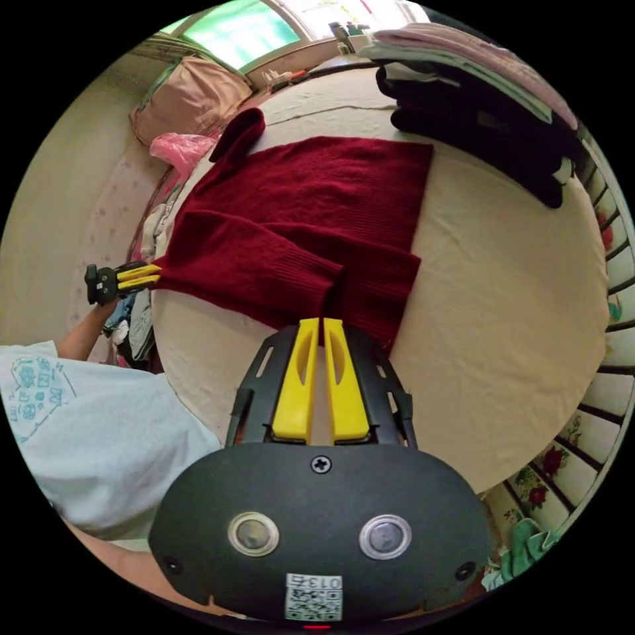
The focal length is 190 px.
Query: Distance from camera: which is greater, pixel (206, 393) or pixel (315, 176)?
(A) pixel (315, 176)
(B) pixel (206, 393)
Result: B
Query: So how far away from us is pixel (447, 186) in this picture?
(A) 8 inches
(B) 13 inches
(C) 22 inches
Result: A
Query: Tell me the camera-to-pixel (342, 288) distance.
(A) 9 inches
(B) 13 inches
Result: A
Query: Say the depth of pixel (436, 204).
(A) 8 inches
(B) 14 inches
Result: A
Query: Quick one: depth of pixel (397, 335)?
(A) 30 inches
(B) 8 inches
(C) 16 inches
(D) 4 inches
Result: B
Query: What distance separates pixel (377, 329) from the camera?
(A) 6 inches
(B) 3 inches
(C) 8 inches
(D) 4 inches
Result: C
